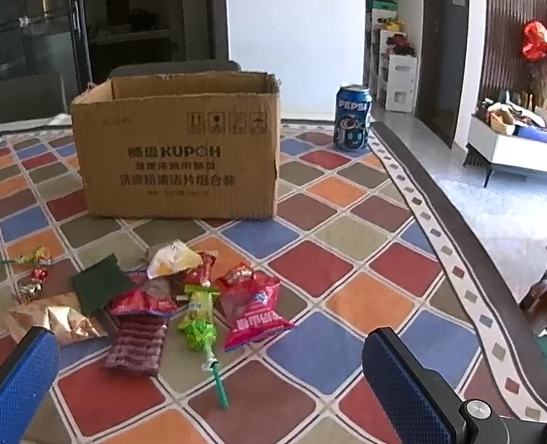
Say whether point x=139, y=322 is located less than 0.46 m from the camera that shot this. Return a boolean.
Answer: True
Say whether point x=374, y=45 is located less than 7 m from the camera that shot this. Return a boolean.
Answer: True
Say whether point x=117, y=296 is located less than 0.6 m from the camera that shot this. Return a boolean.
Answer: True
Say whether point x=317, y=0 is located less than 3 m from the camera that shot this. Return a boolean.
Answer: True
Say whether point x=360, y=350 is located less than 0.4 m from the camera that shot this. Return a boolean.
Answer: True
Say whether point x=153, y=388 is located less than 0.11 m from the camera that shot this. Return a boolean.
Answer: False
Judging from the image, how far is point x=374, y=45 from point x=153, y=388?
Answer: About 4.160 m.
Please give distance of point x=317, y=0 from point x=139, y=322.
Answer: About 1.522 m.
